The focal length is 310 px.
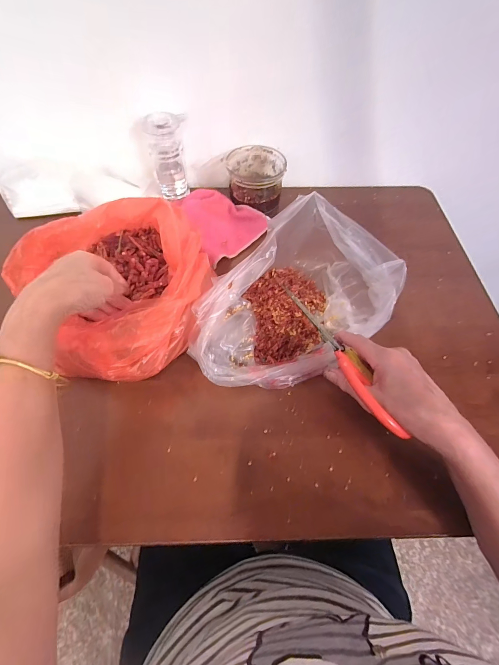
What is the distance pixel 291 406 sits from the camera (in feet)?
1.287

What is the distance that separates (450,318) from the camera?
19.20 inches

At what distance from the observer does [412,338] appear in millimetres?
493

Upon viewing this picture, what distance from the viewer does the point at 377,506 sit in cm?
33.2

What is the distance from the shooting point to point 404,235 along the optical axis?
21.90 inches

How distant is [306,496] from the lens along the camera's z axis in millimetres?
338

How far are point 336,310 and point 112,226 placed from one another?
338 mm

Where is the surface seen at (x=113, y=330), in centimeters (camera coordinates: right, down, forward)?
(-14.5, -0.2, 33.4)

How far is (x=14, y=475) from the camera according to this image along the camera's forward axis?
0.226m

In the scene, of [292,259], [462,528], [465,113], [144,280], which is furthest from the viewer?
[465,113]

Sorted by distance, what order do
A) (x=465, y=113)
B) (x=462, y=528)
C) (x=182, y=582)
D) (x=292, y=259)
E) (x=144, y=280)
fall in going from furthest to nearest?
(x=182, y=582), (x=465, y=113), (x=292, y=259), (x=144, y=280), (x=462, y=528)

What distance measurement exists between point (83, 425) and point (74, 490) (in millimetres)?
73

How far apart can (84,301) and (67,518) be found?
0.722ft

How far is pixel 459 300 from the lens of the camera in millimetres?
496

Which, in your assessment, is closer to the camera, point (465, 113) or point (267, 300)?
point (267, 300)

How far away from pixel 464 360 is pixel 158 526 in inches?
17.37

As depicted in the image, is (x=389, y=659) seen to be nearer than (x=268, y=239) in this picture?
Yes

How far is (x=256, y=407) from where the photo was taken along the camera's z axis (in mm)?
391

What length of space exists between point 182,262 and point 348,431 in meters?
0.280

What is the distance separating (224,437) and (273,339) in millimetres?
141

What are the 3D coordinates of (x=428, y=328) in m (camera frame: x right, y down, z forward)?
(0.281, -0.006, 0.490)

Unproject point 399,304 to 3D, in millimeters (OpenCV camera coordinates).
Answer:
(253, -47, 526)

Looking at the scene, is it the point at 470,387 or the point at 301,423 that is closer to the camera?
the point at 301,423
